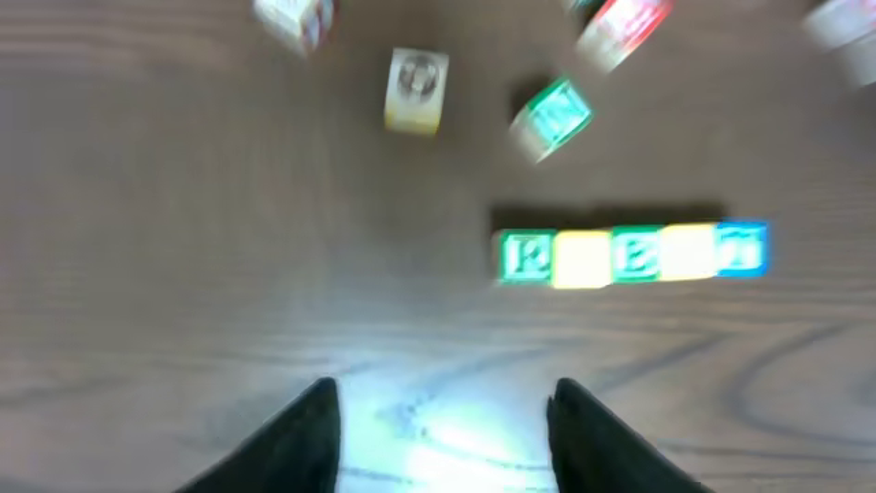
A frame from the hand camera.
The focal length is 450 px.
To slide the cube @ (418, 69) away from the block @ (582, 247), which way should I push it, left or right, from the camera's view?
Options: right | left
left
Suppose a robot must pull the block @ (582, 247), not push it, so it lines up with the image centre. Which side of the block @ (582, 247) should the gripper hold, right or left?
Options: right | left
left
